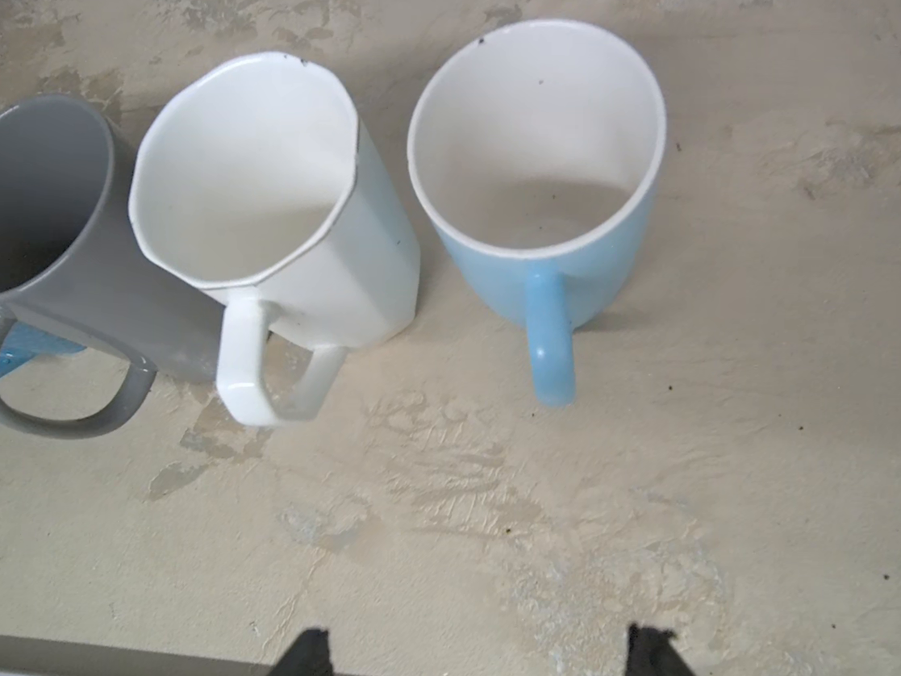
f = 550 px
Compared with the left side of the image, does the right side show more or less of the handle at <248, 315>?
Less.
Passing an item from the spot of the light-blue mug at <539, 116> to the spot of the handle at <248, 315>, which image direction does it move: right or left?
Left.
